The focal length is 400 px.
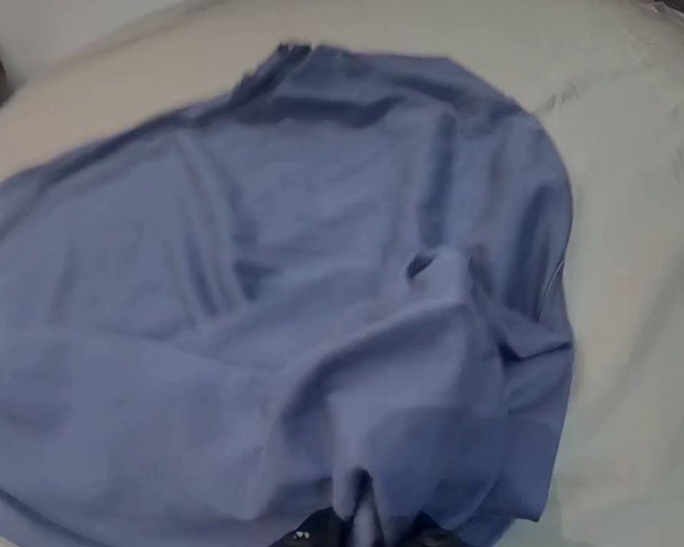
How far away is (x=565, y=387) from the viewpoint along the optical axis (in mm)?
143

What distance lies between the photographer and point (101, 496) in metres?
0.137

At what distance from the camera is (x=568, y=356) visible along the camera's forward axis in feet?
0.497

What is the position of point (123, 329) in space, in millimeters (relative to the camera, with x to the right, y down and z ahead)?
(-121, 27, 202)

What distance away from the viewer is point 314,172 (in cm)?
25.9

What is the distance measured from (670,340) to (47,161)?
614 mm

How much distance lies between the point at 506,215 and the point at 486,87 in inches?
6.25

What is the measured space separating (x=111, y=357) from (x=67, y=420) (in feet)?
0.132

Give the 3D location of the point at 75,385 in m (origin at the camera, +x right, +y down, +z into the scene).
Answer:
(-0.140, 0.052, 0.176)

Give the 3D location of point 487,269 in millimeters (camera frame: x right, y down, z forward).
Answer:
(67, -3, 178)

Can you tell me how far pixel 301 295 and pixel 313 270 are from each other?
0.66 inches

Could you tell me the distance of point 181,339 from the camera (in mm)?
186

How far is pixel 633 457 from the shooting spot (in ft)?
0.394

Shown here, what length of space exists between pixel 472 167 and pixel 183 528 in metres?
0.239

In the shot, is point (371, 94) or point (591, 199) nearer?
point (591, 199)

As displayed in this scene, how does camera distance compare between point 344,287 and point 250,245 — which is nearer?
point 344,287

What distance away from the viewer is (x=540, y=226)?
19.6 cm

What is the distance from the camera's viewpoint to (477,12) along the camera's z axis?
47.8cm

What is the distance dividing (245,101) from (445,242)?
0.756 feet

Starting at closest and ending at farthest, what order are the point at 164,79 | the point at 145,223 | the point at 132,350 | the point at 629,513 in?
1. the point at 629,513
2. the point at 132,350
3. the point at 145,223
4. the point at 164,79

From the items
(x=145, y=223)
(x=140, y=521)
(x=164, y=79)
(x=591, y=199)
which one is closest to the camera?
(x=140, y=521)

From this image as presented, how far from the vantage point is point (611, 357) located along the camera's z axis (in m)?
0.148

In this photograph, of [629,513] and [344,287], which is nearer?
[629,513]
